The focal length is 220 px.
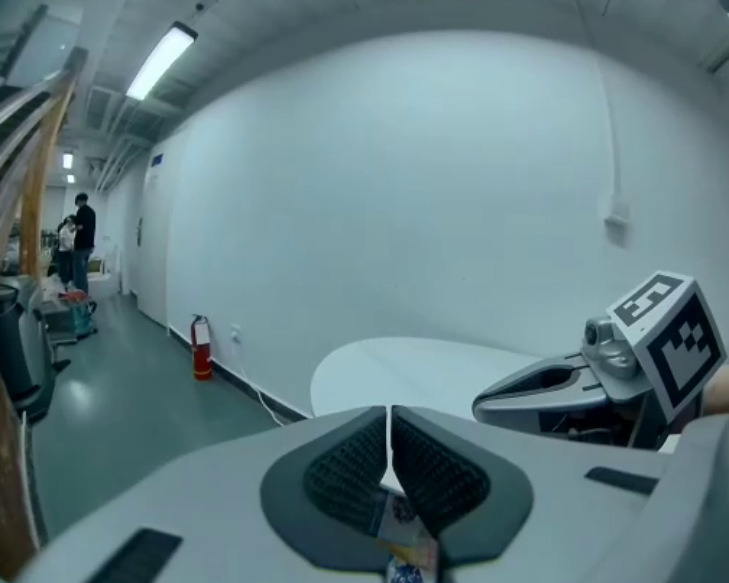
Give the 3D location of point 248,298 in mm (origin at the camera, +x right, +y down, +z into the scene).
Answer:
(-705, 41, 1263)

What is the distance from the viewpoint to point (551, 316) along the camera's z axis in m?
0.621

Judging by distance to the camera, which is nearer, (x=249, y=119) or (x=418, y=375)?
(x=418, y=375)

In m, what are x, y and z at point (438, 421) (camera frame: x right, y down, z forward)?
(0.030, 0.054, 0.079)

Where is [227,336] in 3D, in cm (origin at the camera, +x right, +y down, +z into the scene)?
(-95.2, 30.3, 139.6)

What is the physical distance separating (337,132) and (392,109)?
0.285m

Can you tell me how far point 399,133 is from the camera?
2.684 feet

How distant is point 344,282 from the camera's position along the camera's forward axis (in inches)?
38.08

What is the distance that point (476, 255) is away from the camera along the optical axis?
0.730 metres

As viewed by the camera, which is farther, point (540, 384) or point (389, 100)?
point (389, 100)

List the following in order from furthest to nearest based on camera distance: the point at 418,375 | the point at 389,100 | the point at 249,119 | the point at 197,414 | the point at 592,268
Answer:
the point at 249,119, the point at 197,414, the point at 389,100, the point at 592,268, the point at 418,375

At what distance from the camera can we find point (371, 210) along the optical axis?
2.938 ft

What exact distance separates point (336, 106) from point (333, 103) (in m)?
0.034

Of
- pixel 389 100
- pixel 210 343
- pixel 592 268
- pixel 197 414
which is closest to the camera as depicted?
pixel 592 268

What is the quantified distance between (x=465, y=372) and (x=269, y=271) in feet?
3.505

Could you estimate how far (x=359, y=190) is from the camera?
91.2 centimetres

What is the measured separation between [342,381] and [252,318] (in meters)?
1.049

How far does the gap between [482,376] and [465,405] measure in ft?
0.539

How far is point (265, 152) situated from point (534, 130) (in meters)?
1.386

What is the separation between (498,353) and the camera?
2.173ft

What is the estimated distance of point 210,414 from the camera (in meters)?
1.138

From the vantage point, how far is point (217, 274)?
1.402m

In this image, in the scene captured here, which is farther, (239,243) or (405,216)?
(239,243)
